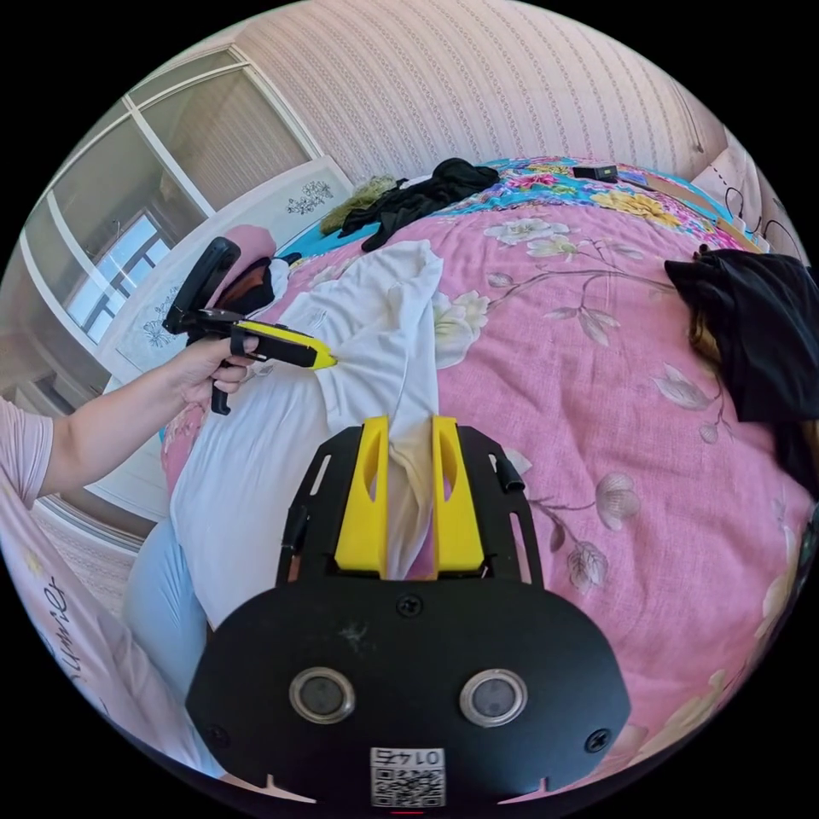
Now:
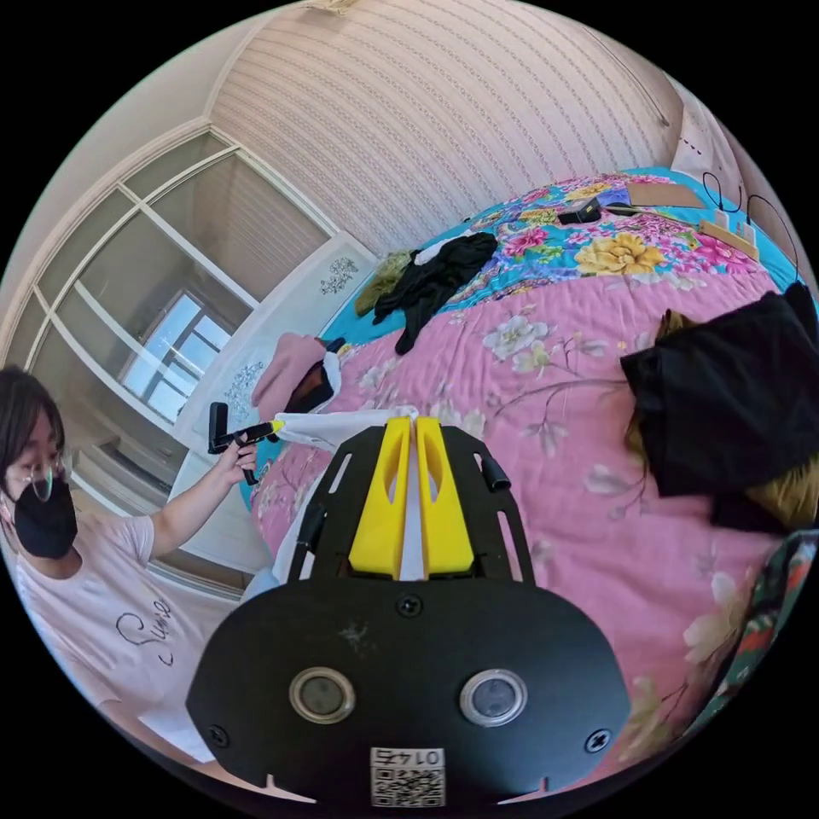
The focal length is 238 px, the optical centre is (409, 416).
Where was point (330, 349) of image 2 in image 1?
[282, 258]
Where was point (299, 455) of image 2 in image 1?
hidden
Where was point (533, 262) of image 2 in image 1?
[542, 192]
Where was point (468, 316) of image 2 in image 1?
[462, 219]
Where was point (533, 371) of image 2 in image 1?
[558, 256]
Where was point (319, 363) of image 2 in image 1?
[265, 259]
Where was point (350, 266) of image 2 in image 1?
[325, 191]
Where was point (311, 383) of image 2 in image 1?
[250, 282]
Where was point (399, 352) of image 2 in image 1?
[366, 250]
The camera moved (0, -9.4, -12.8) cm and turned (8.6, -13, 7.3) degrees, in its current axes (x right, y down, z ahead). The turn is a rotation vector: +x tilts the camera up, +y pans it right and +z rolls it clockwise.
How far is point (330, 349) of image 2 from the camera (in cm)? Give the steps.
In image 1: (282, 258)
Lens distortion: too large to triangulate
Depth ≈ 96.0 cm
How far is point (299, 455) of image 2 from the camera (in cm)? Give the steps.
In image 1: hidden, so can't triangulate
Depth ≈ 62.9 cm
